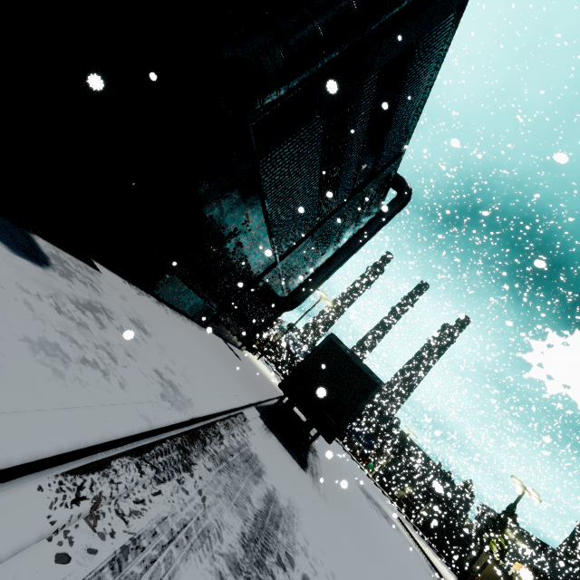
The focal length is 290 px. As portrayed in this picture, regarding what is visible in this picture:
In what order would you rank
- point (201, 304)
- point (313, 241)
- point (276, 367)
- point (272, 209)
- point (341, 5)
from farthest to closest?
1. point (276, 367)
2. point (313, 241)
3. point (201, 304)
4. point (272, 209)
5. point (341, 5)

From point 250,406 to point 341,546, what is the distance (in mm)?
4526

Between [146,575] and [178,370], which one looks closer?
[146,575]

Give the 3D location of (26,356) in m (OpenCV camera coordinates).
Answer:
(-2.27, 0.57, 2.50)

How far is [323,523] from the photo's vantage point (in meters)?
7.00

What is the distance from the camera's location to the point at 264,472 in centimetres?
622

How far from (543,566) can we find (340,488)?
75894 mm

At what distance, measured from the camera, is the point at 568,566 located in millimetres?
51906

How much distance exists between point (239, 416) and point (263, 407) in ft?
14.9

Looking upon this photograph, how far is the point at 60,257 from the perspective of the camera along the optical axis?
16.3 feet

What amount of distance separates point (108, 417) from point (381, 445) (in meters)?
61.9

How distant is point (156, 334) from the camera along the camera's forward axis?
20.6ft

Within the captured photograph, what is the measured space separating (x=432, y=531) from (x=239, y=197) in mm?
49702

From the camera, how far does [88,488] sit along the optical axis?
7.36 ft

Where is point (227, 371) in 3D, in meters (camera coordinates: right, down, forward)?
(-2.22, 2.90, 10.36)

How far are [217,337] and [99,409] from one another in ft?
42.6

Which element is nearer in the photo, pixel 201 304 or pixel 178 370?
pixel 178 370

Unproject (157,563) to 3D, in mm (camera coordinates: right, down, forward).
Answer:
(-1083, 2228, 2365)

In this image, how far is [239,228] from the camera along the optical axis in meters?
10.6

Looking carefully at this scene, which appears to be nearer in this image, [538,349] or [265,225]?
[538,349]

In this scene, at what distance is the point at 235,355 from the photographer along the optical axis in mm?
16078

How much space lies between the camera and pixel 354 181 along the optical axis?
15.2 metres

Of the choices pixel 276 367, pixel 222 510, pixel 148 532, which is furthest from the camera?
pixel 276 367
